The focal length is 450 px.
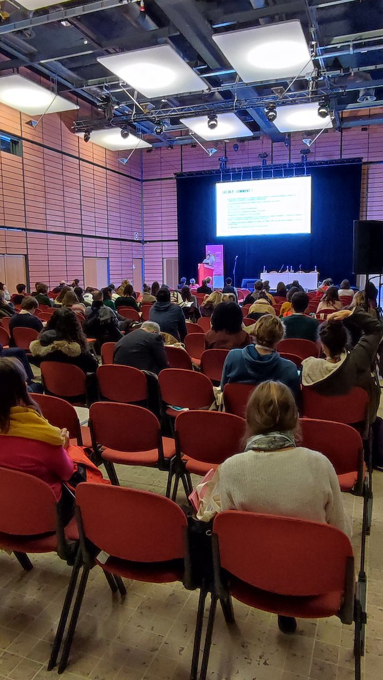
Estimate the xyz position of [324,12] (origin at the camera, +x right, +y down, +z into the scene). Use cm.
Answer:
(266, -656, 898)

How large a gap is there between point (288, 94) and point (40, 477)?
1242 cm

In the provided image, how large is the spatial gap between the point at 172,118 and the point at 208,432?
15.0m

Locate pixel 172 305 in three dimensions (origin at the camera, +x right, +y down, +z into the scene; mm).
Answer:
(-236, -431, 5664)

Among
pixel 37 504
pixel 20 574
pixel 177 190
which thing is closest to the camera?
pixel 37 504

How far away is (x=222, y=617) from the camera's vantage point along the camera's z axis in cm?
206

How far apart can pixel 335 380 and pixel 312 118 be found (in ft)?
38.0

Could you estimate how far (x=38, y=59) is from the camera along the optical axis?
9793 mm

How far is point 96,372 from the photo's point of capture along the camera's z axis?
3.66 meters

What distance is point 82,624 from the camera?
6.69ft

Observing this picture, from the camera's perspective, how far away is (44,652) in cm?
189

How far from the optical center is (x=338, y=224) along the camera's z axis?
1593 centimetres

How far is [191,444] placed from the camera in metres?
2.65

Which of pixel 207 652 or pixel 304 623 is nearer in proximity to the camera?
pixel 207 652

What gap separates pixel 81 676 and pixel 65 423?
1.37 m

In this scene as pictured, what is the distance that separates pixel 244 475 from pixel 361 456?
3.35 ft

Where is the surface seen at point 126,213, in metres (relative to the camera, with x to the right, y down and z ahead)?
(-2.61, -5.12, 18.17)

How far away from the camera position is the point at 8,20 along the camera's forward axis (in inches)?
323

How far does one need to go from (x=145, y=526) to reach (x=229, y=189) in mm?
16419

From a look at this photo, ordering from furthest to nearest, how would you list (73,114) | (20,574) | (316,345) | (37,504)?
(73,114) > (316,345) > (20,574) > (37,504)

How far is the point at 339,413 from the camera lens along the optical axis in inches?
119

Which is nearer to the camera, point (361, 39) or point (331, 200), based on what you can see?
point (361, 39)

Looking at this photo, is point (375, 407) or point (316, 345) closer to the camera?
point (375, 407)
